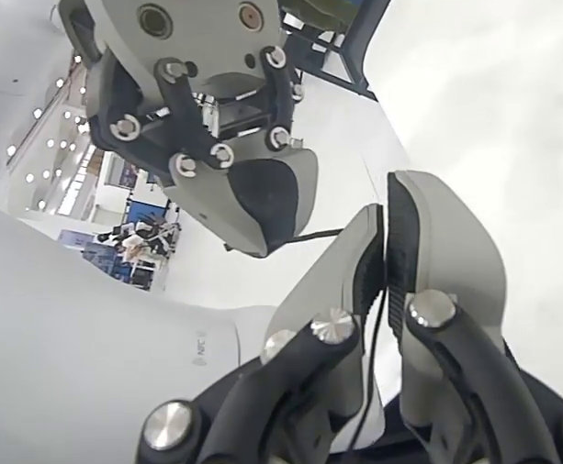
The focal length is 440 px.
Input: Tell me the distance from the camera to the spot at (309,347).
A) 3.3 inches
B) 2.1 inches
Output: A
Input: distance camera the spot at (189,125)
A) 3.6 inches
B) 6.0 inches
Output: B
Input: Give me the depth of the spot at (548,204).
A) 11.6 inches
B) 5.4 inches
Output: A
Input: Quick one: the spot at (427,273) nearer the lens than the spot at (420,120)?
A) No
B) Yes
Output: B
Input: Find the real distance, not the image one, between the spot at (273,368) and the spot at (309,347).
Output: 0.3 inches
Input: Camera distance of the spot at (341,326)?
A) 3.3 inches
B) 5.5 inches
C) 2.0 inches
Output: A
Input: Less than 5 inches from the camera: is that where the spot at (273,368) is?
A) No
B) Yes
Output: B
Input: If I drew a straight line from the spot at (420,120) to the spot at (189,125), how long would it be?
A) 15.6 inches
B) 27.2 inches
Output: A
